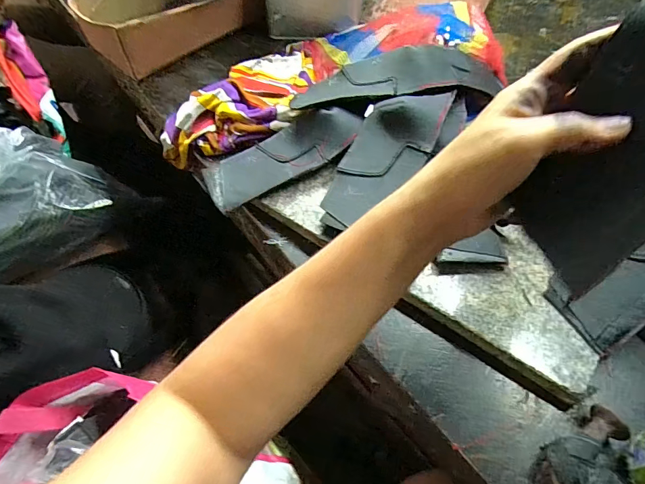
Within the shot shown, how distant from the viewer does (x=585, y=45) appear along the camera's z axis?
0.725 ft

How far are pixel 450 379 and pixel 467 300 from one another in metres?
0.073

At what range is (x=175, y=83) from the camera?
61.5 cm

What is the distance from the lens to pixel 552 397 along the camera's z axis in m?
0.339

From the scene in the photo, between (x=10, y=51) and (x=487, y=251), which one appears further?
(x=10, y=51)

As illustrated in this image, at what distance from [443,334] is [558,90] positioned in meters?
0.229

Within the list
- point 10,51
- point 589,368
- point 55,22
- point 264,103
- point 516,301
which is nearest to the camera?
point 589,368

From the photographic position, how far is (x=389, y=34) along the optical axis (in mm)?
613

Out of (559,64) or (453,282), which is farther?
(453,282)

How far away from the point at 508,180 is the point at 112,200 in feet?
2.350

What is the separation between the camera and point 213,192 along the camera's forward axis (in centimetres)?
45.0

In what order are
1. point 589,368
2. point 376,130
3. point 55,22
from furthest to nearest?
1. point 55,22
2. point 376,130
3. point 589,368

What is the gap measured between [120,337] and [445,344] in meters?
0.447

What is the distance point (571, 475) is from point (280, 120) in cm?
45.2

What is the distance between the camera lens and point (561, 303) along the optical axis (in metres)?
0.370

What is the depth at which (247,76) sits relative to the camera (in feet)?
1.892

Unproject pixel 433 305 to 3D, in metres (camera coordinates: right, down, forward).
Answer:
(0.103, 0.059, 0.376)

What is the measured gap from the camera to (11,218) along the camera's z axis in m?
0.653

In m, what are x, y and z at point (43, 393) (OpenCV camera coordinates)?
(-0.304, 0.165, 0.442)

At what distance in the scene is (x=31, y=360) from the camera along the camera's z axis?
1.544 ft

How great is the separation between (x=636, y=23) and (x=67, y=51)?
1324 mm

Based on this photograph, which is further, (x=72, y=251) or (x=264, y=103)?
(x=72, y=251)

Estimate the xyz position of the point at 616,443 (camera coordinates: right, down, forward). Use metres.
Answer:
(0.231, 0.158, 0.318)
